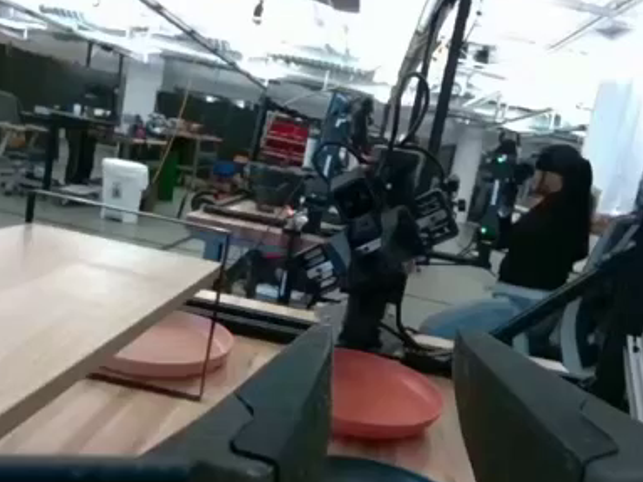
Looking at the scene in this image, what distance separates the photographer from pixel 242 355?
713 millimetres

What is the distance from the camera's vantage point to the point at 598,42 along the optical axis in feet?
14.238

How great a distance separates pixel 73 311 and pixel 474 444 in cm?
31.2

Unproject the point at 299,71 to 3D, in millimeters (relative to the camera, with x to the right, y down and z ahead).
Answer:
(-180, -1461, 4756)

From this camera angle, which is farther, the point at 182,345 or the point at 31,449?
the point at 182,345

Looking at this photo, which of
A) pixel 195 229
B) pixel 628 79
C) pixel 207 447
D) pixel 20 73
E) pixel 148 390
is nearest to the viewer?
pixel 207 447

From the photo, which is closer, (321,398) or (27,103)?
(321,398)

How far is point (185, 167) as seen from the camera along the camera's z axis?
4.908 meters

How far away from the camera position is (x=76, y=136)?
15.862 ft

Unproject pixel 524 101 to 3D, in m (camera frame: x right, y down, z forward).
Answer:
(1.722, -1.177, 4.536)

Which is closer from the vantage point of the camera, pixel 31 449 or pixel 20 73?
pixel 31 449

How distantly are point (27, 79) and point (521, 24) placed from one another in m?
4.156

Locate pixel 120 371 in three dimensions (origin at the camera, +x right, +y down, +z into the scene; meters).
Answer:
(-0.217, 0.142, 0.595)

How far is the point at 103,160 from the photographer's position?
4.703m

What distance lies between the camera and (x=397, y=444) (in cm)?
54.4

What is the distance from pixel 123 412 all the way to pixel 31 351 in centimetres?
26.5

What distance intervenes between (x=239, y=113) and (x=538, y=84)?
257.6cm

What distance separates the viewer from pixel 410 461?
1.692ft

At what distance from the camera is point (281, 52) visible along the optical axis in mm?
4736

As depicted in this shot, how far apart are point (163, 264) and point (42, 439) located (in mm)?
173

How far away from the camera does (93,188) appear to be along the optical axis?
16.012ft

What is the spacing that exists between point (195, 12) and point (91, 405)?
4772 mm

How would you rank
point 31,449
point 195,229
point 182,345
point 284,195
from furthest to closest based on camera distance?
1. point 284,195
2. point 195,229
3. point 182,345
4. point 31,449
